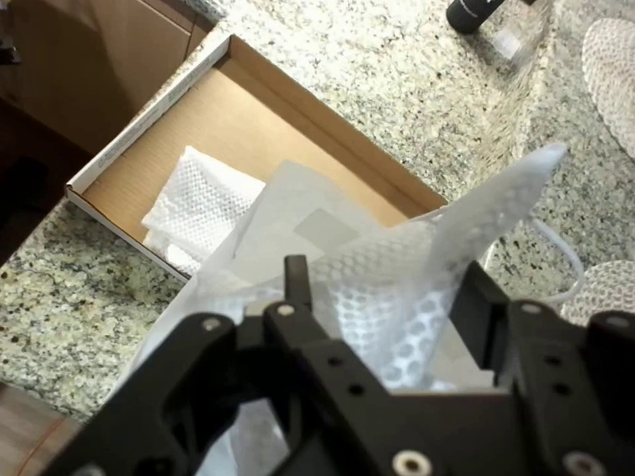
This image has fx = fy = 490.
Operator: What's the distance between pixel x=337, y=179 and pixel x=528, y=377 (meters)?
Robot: ~0.630 meters
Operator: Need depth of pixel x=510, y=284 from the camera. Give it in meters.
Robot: ~0.607 meters
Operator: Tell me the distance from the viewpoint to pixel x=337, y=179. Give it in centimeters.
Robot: ~71.5 centimeters
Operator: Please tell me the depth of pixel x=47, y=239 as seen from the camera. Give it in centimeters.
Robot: ~51.8 centimeters
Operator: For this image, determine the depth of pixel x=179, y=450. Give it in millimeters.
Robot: ~81 millimeters
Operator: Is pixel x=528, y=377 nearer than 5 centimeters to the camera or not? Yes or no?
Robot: No
